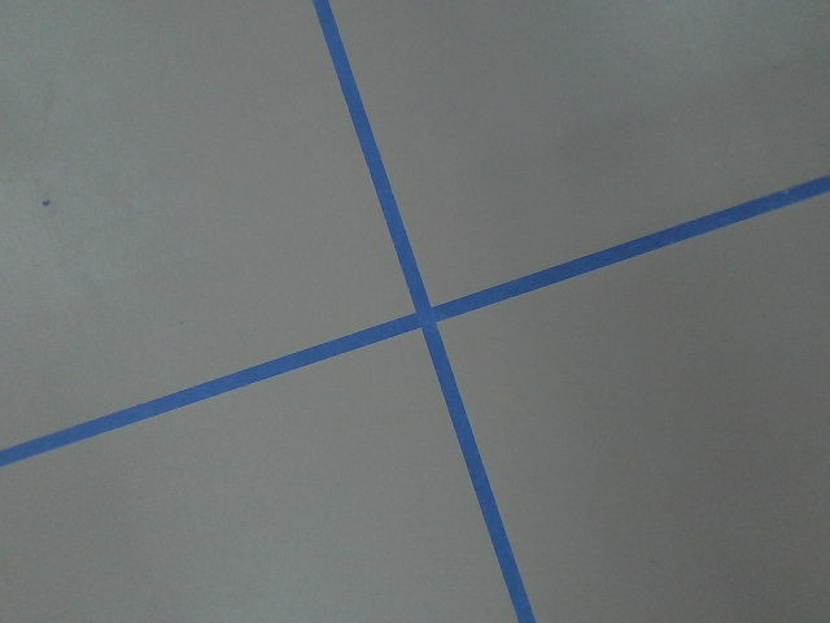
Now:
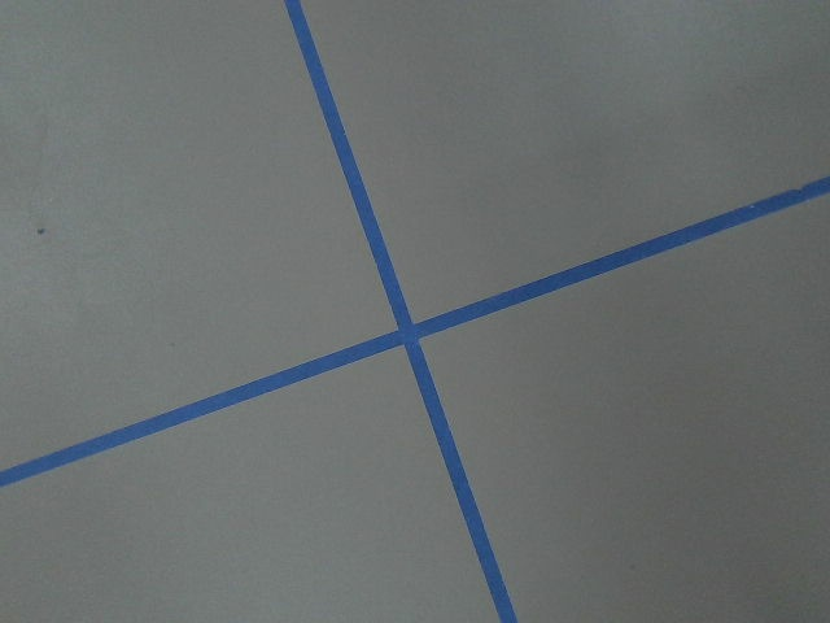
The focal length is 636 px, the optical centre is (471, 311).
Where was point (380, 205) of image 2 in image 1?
[399, 185]
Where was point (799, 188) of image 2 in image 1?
[825, 179]
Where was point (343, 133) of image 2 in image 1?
[362, 109]
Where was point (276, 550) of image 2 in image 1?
[287, 535]
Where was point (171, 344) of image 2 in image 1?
[181, 322]
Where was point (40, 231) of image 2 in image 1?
[45, 203]
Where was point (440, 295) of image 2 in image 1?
[459, 278]
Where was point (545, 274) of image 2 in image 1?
[566, 260]
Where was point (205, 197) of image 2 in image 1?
[218, 172]
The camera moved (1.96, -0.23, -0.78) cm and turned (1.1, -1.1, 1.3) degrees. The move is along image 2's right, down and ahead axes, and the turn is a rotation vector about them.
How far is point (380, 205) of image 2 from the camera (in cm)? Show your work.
Same point in image 1: (399, 185)
Lens distortion: small
With the camera's turn undone = (399, 185) rotated by (-1.1, 1.1, -1.3) degrees = (409, 199)
Disparity in x = 409 - 380 = 29 px
Pixels from centre = 409 - 471 = -62 px
Depth = (focal length × move right - pixels from centre × move ahead) / disparity = (636 × 1.96 - (-62) × (-0.78)) / 29 = (1246.56 - 48.36) / 29 = 1198.2 / 29 = 41.3 cm
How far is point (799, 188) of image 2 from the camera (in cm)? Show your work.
Same point in image 1: (825, 179)
Lens distortion: small
With the camera's turn undone = (825, 179) rotated by (-1.1, 1.1, -1.3) degrees = (837, 182)
Disparity in x = 837 - 799 = 38 px
Pixels from centre = 837 - 471 = 366 px
Depth = (focal length × move right - pixels from centre × move ahead) / disparity = (636 × 1.96 - 366 × (-0.78)) / 38 = (1246.56 - (-285.48)) / 38 = 1532.04 / 38 = 40.3 cm
